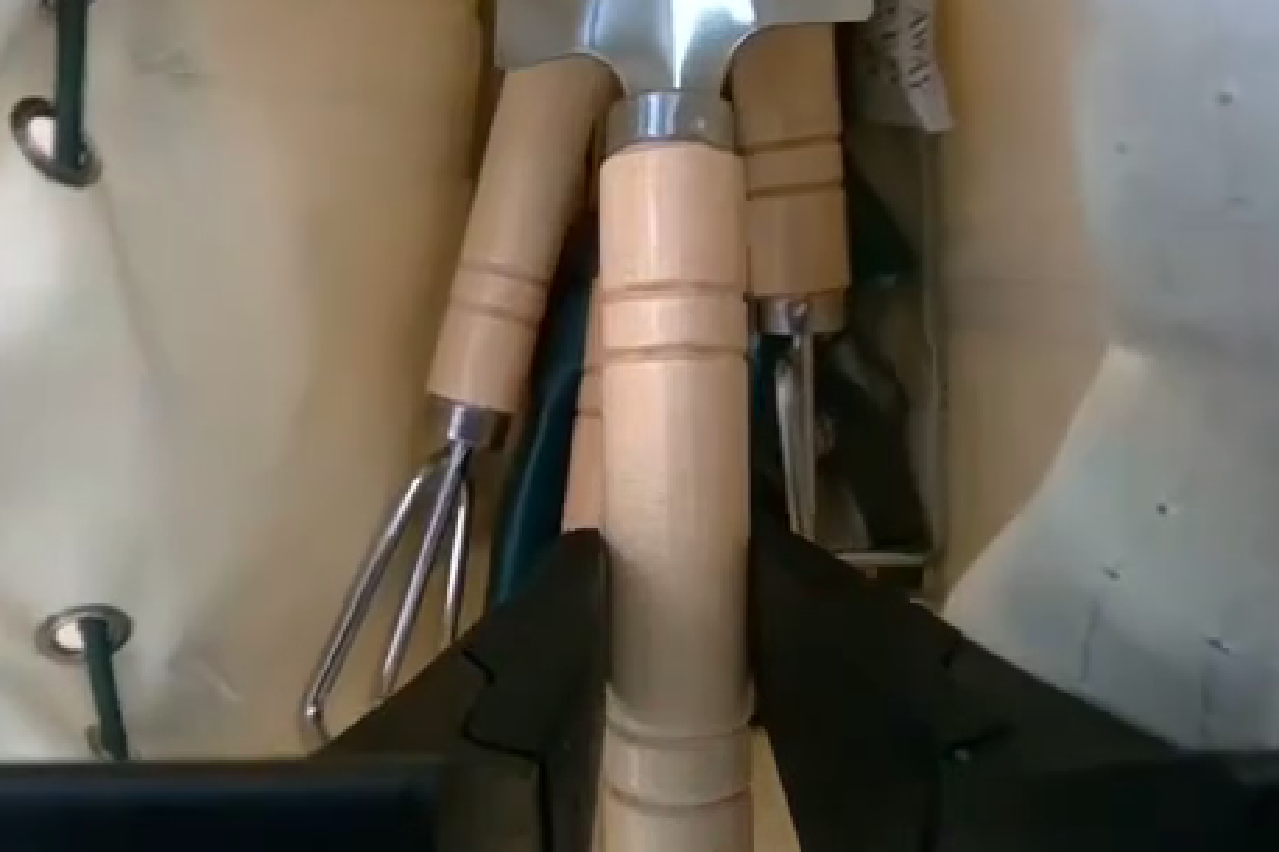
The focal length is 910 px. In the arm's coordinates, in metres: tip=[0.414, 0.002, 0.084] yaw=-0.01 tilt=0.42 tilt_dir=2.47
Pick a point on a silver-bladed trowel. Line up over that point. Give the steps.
Silver-bladed trowel: at (677, 308)
Where the gripper would land: (666, 558)
Error right in the picture ≈ 0.003 m
Error up in the picture ≈ 0.029 m
Picture right, in the arm's axes = (cos(yaw), sin(yaw)) = (cos(-0.01), sin(-0.01)) = (1.000, -0.010)
Picture up, in the arm's axes = (-sin(yaw), cos(yaw)) = (0.010, 1.000)
Move = error right × picture right + error up × picture up = 0.003 × (1.000, -0.010) + 0.029 × (0.010, 1.000) = (0.003, 0.029) m
Target = tip + move = (0.414, 0.002) + (0.003, 0.029) = (0.417, 0.031) m
Length of the move = √(0.003² + 0.029²) = 0.029 m
Lined up before moving (within 0.02 m)? 0.029 ≥ 0.02, so no
